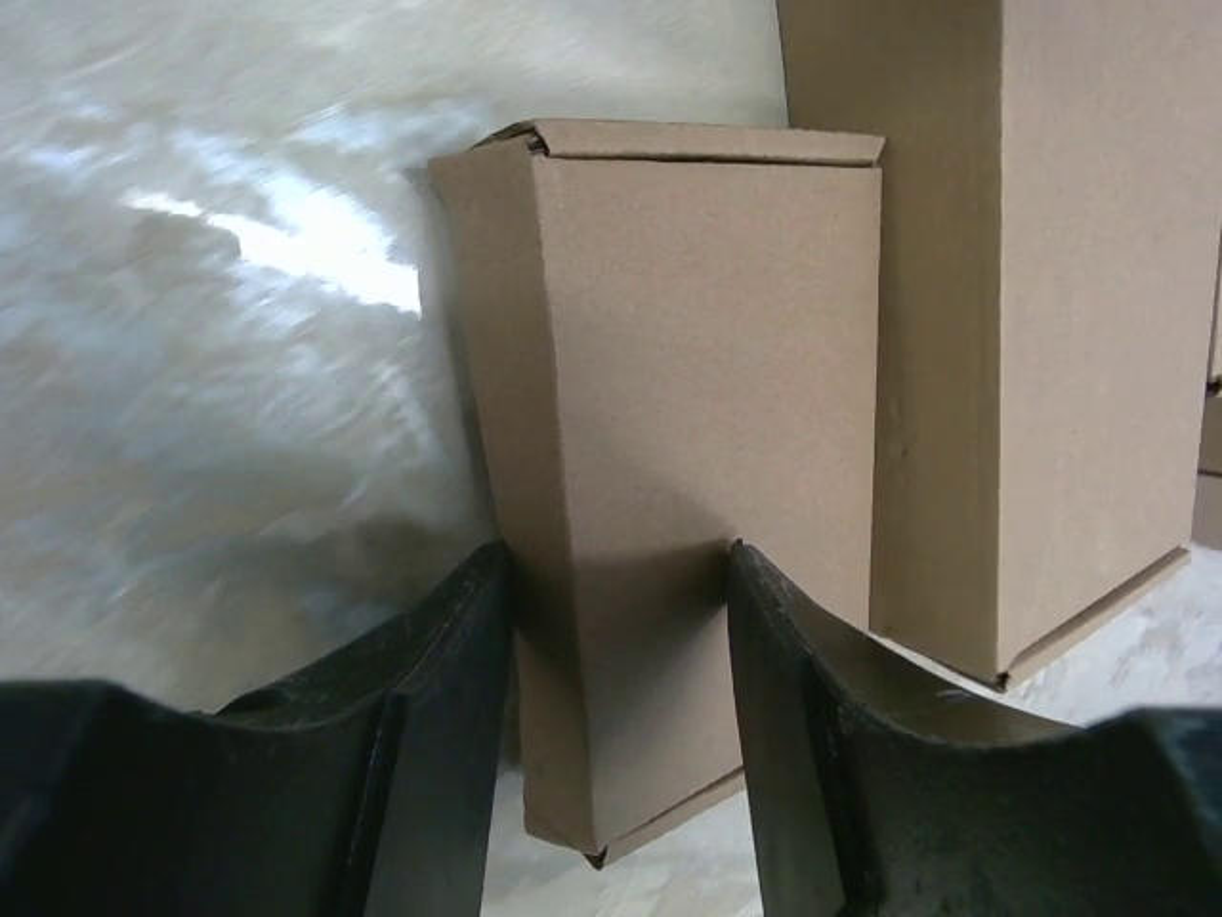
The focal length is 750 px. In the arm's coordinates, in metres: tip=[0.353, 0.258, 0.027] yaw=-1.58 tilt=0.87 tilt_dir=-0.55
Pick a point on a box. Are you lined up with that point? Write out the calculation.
Box: pixel (669, 300)
Where the gripper would land, going straight down: (619, 560)
Gap right in the image: about 0.000 m
Gap up in the image: about 0.049 m
Image right, in the arm's axes = (cos(yaw), sin(yaw)) = (cos(-1.58), sin(-1.58)) = (-0.009, -1.000)
Image up, in the arm's axes = (-sin(yaw), cos(yaw)) = (1.000, -0.009)
Move = gap right * image right + gap up * image up = 0.000 * (-0.009, -1.000) + 0.049 * (1.000, -0.009) = (0.049, 0.000) m
Goal = tip + move = (0.353, 0.258) + (0.049, 0.000) = (0.402, 0.258) m
Distance to move = sqrt(0.049^2 + 0.000^2) = 0.049 m
Lined up (within 0.02 m)? 0.049 >= 0.02, so no
